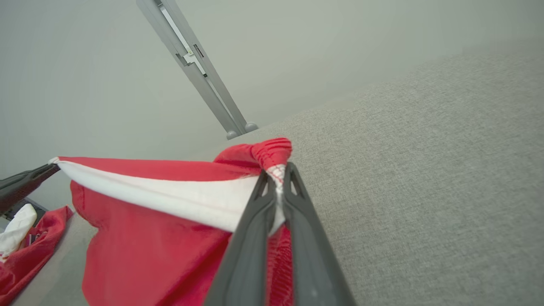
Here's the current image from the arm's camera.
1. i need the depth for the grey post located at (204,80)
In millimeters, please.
It's about 584 millimeters away.
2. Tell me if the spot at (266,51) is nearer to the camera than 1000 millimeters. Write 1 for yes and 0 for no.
1
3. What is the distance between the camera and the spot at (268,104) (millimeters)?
I'd say 630 millimeters.
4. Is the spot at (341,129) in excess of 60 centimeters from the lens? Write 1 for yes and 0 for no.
0
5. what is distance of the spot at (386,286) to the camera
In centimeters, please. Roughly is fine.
Around 13 centimeters.
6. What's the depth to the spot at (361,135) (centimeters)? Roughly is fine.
Roughly 23 centimeters from the viewpoint.
